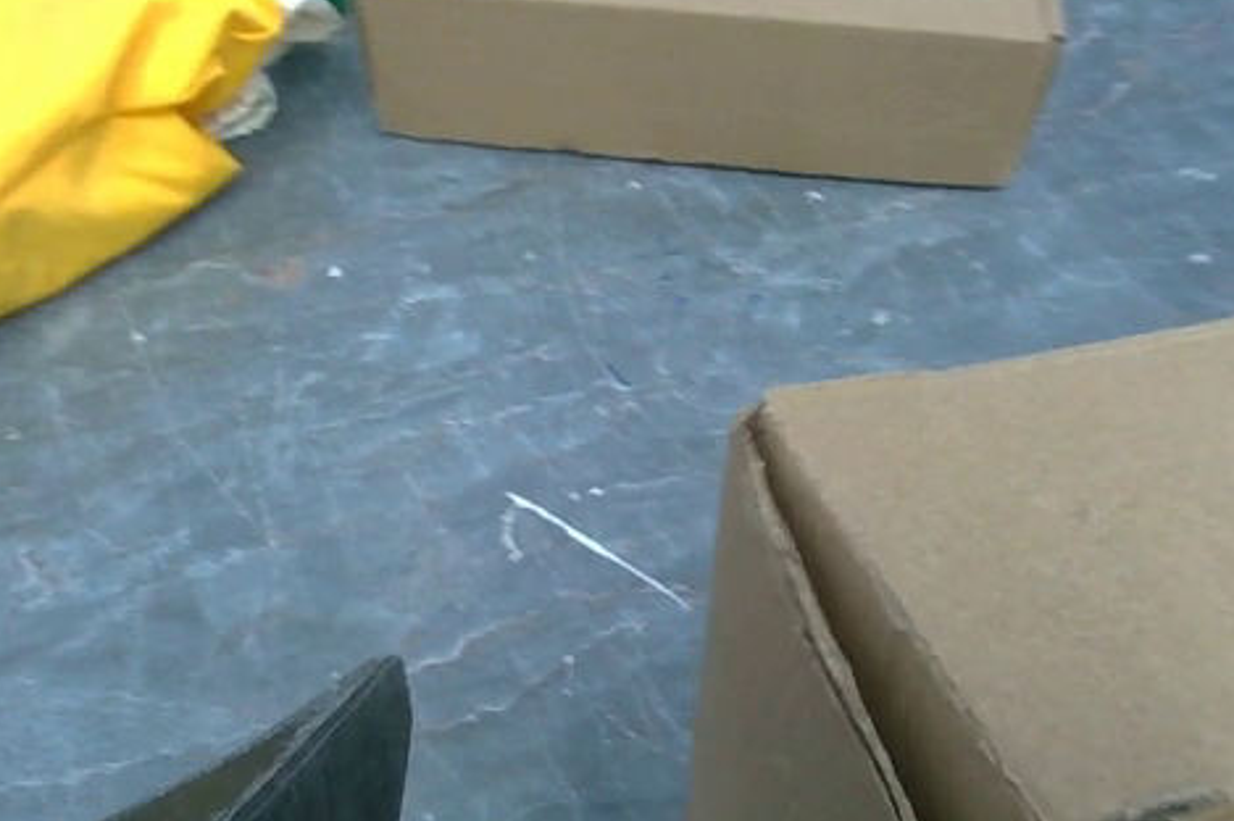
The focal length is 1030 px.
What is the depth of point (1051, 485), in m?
0.109
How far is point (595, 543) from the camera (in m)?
0.320
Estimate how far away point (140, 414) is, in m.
0.342
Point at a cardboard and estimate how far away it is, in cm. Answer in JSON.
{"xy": [848, 48], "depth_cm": 37.4}
